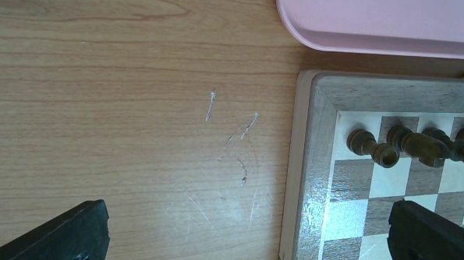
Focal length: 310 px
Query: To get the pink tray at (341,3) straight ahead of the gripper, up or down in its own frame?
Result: up
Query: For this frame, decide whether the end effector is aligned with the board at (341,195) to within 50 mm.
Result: no
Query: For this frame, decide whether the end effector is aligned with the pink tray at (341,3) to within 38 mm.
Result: no
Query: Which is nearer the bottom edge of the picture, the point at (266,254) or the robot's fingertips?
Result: the point at (266,254)
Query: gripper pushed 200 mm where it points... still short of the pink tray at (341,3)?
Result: no
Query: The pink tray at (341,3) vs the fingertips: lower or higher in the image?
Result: higher
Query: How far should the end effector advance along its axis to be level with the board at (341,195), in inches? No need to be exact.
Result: 4
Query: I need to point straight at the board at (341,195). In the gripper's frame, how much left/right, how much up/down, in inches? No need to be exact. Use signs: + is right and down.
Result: (2, 3)
